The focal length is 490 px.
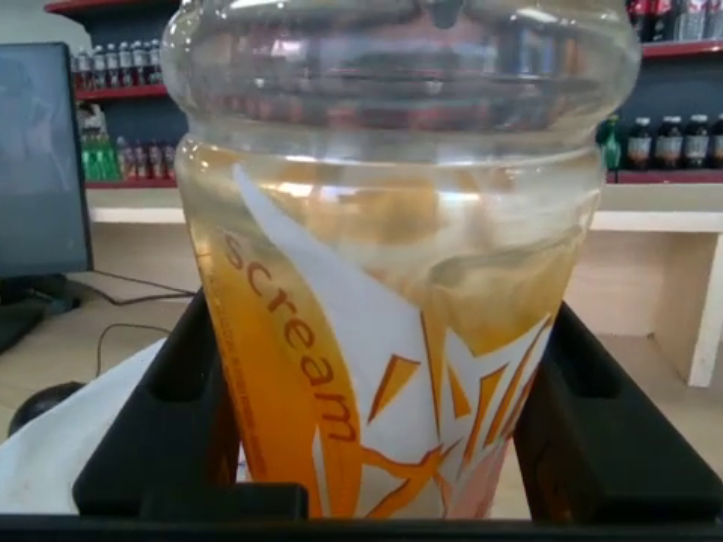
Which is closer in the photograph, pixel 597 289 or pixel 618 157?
pixel 597 289

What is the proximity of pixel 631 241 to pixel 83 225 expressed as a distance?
631mm

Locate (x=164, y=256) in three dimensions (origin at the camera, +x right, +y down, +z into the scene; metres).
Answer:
(-0.297, -0.021, 0.725)

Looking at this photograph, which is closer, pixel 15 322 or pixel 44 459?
pixel 44 459

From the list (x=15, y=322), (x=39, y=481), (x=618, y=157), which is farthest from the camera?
(x=618, y=157)

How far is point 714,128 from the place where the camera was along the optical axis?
6.211 feet

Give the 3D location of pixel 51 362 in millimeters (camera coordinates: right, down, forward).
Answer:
(-384, 113, 585)

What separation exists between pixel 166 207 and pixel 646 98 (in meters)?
2.087

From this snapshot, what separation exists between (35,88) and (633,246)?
69.7 centimetres

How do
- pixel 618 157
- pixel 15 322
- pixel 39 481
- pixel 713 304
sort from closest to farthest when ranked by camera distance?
pixel 39 481 < pixel 713 304 < pixel 15 322 < pixel 618 157

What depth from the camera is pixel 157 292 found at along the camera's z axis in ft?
2.435

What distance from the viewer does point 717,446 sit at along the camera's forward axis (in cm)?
41.6

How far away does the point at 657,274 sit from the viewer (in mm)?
572

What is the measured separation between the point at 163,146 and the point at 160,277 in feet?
5.166

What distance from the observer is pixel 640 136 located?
6.402 ft

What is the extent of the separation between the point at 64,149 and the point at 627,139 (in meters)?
2.016

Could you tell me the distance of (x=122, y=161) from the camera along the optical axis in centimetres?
205.5

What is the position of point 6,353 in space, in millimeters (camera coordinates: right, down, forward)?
(-461, 107, 609)

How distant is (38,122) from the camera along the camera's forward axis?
0.537m

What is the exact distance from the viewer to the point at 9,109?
532 mm

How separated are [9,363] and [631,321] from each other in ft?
2.498

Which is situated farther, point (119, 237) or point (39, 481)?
point (119, 237)

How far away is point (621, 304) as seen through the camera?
0.596 metres
